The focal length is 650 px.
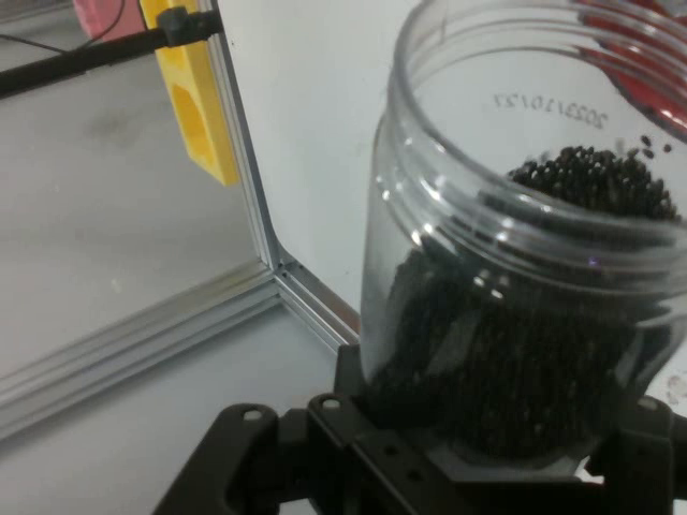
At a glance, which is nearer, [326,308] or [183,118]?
[326,308]

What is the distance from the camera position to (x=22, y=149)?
62.38 inches

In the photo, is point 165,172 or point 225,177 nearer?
point 225,177

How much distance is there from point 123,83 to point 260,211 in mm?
1199

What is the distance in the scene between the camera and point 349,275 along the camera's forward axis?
0.638 meters

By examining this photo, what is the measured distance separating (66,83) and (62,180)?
2.038 feet

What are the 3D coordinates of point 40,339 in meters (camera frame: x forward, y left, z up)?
(1.025, 0.474, -0.129)

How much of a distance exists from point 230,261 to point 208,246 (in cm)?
7.3

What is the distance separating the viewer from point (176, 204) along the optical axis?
1313 mm

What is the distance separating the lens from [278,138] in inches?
25.47

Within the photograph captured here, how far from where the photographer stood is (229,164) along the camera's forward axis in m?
0.915

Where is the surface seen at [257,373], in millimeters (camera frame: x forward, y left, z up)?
(891, 119, -160)

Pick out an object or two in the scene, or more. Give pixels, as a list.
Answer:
- granules (580,182)
- jar (515,259)

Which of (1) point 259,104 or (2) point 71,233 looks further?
(2) point 71,233

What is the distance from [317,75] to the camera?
20.52 inches

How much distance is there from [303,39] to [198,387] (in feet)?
1.751

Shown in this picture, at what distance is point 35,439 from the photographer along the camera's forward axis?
84.2cm

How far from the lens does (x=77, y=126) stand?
1.677m
